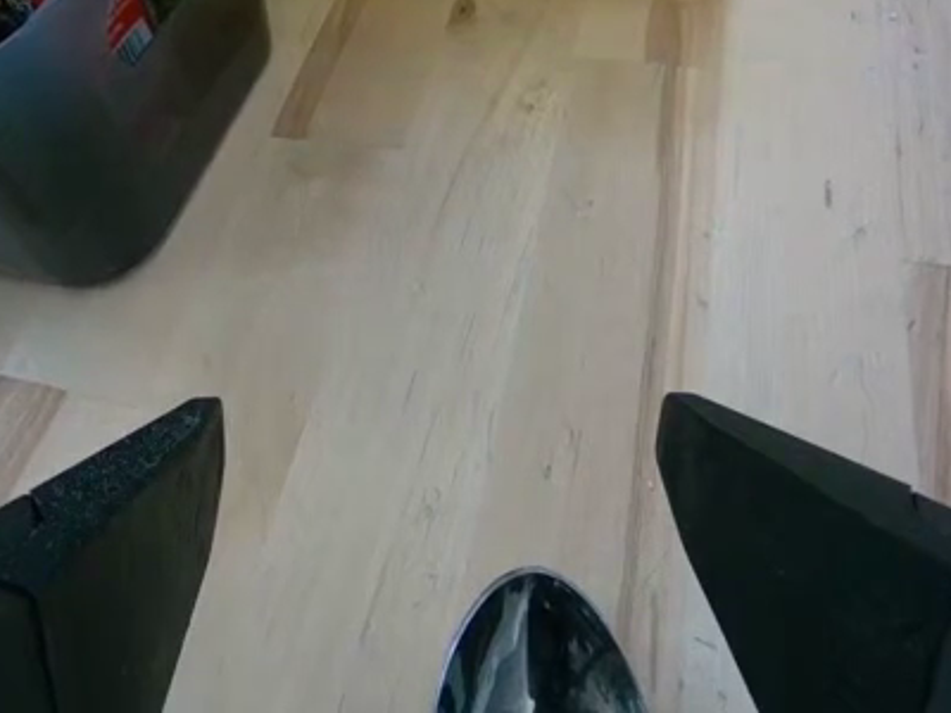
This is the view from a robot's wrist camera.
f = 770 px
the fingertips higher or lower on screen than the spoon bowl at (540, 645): higher
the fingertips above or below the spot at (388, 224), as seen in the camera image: below
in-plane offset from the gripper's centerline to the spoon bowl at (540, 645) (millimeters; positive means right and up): 18, -45
